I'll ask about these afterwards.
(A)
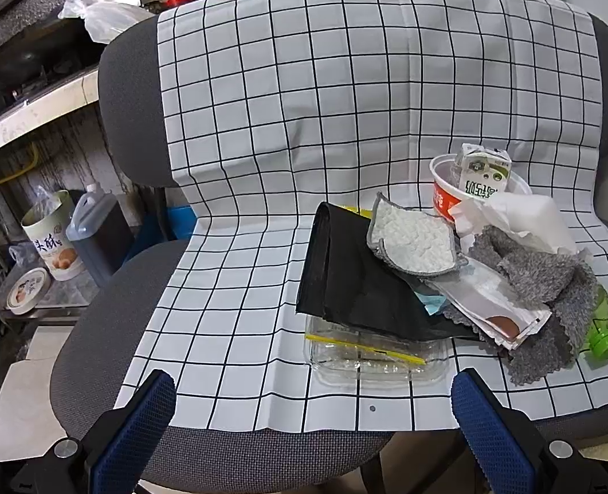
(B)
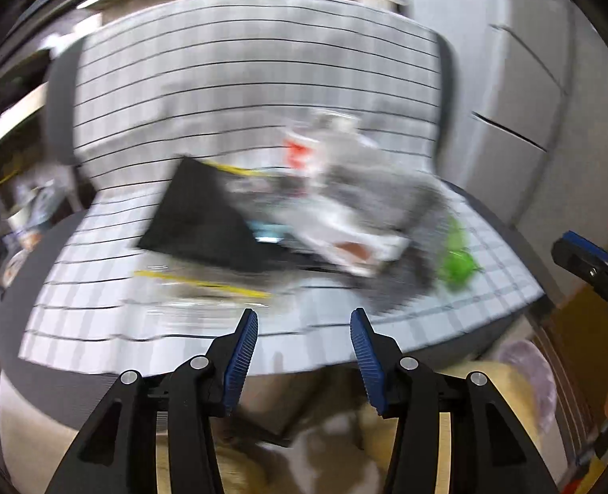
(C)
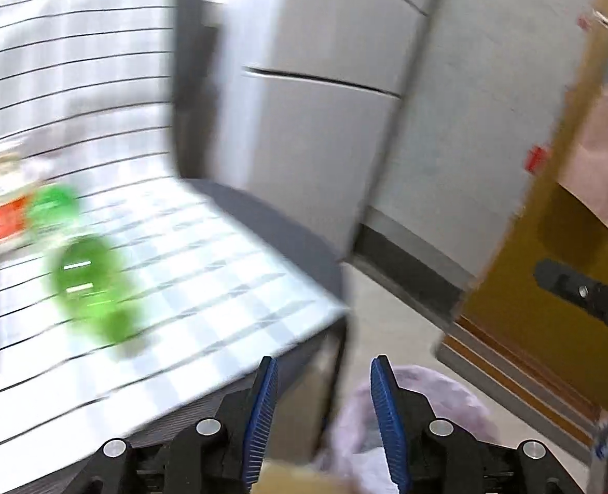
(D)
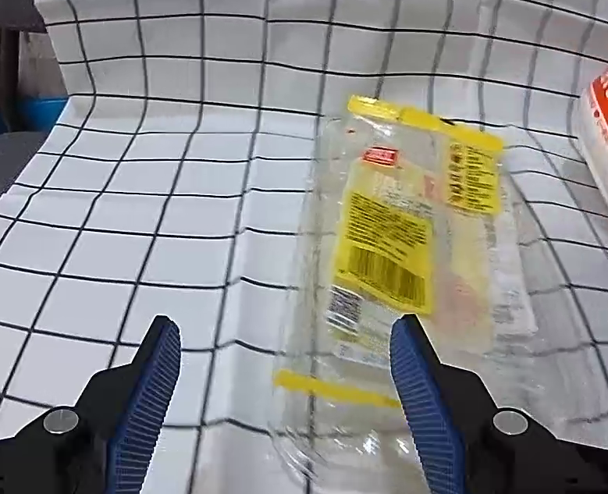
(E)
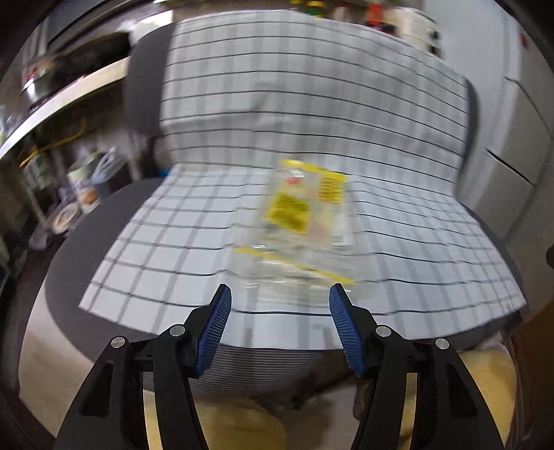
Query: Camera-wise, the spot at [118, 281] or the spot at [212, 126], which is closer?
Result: the spot at [118, 281]
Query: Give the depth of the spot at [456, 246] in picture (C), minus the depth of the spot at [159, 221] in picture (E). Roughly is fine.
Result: 637 mm
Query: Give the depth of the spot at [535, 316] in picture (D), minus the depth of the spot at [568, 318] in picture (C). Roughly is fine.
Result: -424 mm
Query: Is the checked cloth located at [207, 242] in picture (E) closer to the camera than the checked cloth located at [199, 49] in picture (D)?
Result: yes
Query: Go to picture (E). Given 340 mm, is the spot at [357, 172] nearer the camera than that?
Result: no
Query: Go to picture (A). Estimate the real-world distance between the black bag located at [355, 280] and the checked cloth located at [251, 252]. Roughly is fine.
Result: 209 mm
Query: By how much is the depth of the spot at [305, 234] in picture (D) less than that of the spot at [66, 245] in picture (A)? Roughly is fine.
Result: 774 mm
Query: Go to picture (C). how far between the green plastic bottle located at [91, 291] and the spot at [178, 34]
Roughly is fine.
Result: 405 mm
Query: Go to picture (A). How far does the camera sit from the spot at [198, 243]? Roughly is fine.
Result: 542 mm
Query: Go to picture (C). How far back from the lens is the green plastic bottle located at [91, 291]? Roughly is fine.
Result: 181 mm
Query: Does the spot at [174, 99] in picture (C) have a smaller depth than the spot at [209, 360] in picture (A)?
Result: no
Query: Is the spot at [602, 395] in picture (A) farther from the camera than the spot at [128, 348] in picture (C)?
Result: yes
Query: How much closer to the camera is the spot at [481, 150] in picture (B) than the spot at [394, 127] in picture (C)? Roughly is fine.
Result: 436 mm
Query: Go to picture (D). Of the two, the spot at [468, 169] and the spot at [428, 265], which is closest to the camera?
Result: the spot at [428, 265]
